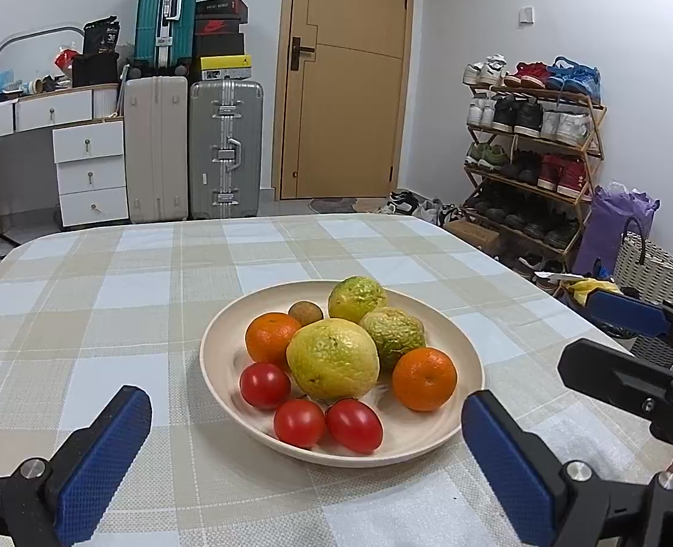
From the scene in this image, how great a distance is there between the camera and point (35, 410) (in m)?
0.205

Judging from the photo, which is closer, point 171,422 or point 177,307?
point 171,422

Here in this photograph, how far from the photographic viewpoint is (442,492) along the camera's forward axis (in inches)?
8.15

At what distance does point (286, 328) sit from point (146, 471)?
15.1 cm

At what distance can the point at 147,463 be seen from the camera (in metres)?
0.197

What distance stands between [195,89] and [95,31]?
72.4cm

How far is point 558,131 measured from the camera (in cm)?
145.2

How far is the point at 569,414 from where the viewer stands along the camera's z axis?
0.247 m

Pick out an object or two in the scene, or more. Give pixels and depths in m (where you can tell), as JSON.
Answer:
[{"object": "red tomato", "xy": [265, 385], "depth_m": 0.246}, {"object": "cream round plate", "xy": [460, 423]}, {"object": "worktop", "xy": [85, 290], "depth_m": 0.379}, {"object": "big yellow-green citrus", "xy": [333, 359], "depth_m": 0.242}, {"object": "orange mandarin", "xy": [271, 336], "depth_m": 0.280}]

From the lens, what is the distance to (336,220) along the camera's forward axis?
71.2cm

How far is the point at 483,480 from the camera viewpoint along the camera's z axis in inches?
8.50

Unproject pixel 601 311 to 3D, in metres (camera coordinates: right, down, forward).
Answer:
(0.151, 0.020, 0.171)

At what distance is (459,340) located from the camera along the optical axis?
1.069 ft

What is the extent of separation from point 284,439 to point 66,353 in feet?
0.748

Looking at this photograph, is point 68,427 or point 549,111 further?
point 549,111

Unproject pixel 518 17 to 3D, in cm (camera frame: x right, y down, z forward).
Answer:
(115.5, -156.2, 168.3)

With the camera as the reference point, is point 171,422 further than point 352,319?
No

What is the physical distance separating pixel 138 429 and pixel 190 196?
193.2 centimetres
